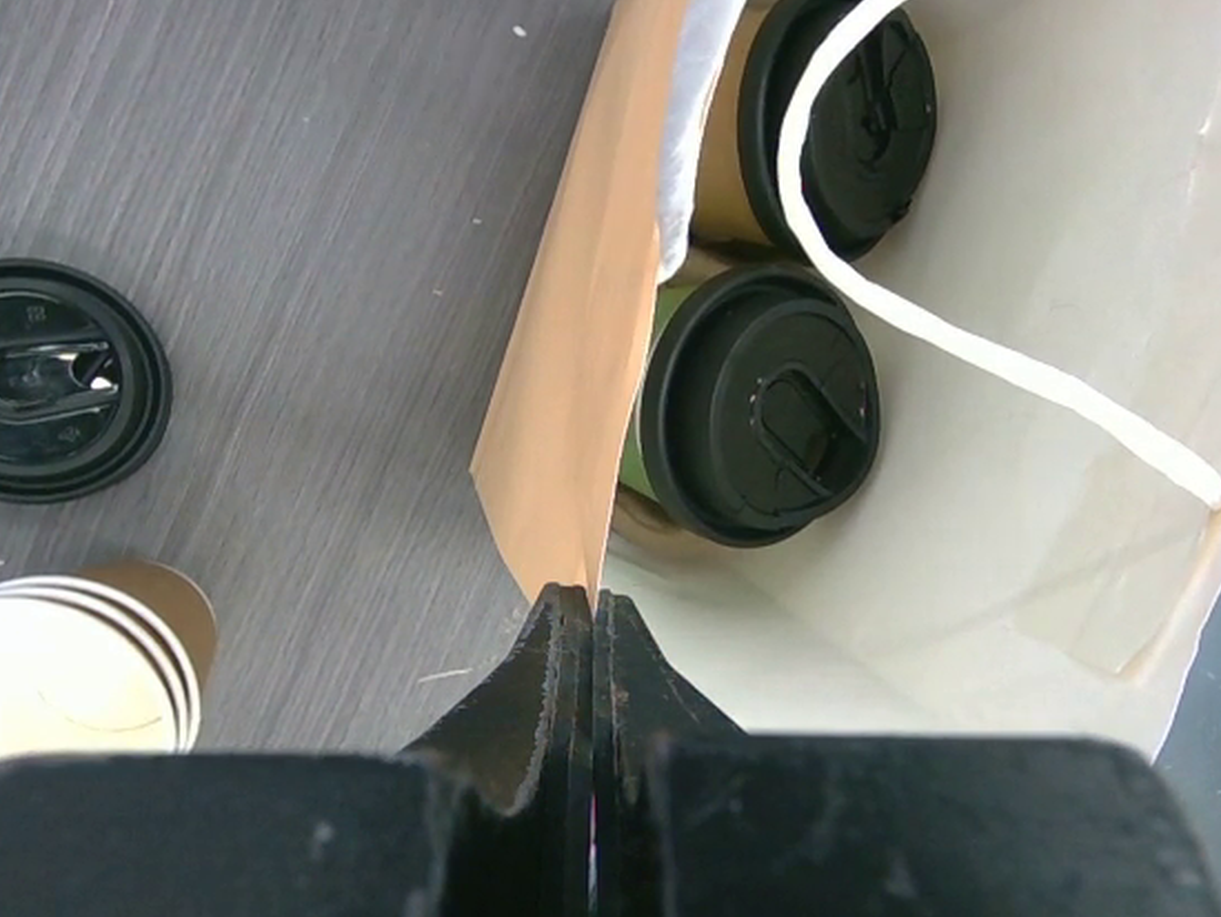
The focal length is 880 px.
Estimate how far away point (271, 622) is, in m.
0.375
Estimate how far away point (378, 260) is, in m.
0.365
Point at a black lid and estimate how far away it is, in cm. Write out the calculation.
Location: (36, 376)
Edge pixels: (33, 260), (33, 502)
Size in pixels = 502 - 260 = 242 px
True size ≈ 8.8 cm
Depth = focal length * true size / size in pixels = 880 * 8.8 / 242 = 32.0 cm
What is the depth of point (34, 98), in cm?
33.1
